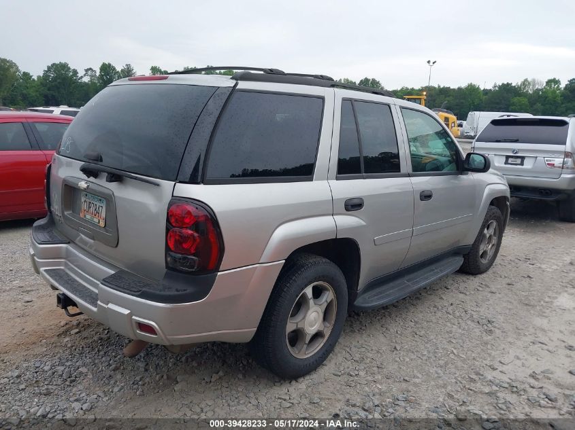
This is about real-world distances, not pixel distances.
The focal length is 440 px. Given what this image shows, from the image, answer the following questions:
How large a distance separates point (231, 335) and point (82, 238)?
1129 millimetres

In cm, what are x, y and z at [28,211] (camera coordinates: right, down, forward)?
(-345, -5, 588)

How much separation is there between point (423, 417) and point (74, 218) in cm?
244

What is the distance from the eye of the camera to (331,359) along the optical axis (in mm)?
3143

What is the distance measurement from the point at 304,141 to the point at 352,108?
0.62 metres

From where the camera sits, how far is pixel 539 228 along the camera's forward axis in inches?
289

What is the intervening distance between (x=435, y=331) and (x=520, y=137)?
209 inches

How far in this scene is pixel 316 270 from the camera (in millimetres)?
2727

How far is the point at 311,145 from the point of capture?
2801 millimetres

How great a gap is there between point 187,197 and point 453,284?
3.47 meters

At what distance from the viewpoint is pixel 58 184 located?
9.63 ft

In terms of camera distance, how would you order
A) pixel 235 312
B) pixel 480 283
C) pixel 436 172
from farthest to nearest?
pixel 480 283 > pixel 436 172 > pixel 235 312

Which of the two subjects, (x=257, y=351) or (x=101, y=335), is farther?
(x=101, y=335)

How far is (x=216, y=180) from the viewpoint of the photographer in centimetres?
229

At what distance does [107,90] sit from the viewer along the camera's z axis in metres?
3.06

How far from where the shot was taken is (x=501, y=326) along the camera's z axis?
3756 mm

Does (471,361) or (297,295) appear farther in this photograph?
(471,361)

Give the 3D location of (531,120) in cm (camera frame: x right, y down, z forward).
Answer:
(423, -164, 765)

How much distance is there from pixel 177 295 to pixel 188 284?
8cm

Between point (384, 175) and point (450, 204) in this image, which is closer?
point (384, 175)

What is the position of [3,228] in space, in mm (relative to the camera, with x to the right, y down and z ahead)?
(-3910, 188, 6066)

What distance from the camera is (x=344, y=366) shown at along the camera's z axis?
10.0 feet

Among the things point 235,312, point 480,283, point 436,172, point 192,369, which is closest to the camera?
point 235,312
